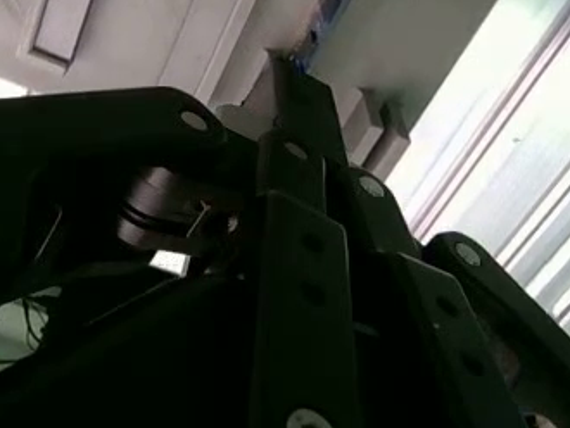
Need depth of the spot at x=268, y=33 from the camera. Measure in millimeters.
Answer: roughly 223 mm
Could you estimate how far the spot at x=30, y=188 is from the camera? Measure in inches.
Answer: roughly 3.3 in
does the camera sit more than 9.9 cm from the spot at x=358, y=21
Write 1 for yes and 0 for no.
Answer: 1
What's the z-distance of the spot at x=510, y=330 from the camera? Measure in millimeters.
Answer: roughly 111 mm
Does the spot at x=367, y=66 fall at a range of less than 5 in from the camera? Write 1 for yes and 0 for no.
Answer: 0
